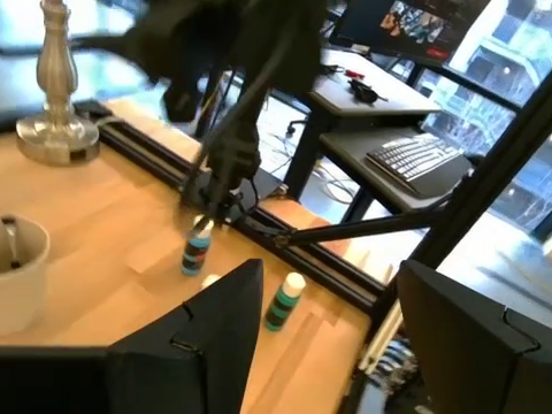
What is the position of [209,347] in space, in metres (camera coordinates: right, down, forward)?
(-0.011, 0.023, 0.062)

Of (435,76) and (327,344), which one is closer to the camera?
(327,344)

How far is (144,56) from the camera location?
0.997ft

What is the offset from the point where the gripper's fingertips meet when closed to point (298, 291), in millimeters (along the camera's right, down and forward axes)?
(15, 94, 394)

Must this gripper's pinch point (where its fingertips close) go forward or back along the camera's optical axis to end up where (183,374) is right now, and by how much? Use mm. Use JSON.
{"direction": "back", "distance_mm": 56}

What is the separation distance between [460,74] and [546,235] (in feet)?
5.206

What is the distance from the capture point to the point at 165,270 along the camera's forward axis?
1.869ft

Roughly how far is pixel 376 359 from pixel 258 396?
0.188m

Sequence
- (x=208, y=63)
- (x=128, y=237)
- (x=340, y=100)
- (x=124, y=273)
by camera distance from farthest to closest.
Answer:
(x=340, y=100), (x=128, y=237), (x=124, y=273), (x=208, y=63)

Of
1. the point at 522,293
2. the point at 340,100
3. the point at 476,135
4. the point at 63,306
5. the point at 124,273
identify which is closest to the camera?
the point at 63,306

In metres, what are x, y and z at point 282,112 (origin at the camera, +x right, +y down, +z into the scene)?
(0.058, -0.816, 3.219)

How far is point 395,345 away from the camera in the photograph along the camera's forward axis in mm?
642

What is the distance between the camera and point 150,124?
0.852 meters

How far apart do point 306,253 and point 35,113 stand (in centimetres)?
56.7

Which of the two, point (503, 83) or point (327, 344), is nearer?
point (327, 344)

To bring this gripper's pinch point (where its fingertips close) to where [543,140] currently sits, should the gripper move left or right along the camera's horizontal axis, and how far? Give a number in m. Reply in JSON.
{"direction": "right", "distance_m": 0.287}

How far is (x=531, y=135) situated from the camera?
406 mm

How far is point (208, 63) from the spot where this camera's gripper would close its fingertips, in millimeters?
244

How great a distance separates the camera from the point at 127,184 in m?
0.691

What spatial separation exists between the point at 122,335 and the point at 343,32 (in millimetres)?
809

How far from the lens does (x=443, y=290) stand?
0.268ft

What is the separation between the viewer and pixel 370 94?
1084mm

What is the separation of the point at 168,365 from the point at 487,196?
0.500 m

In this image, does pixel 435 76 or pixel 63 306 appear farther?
pixel 435 76

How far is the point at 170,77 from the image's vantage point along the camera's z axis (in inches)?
11.77

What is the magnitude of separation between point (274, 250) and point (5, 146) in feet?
1.633

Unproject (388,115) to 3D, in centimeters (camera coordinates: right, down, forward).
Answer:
(34.7, -28.2, 113.4)
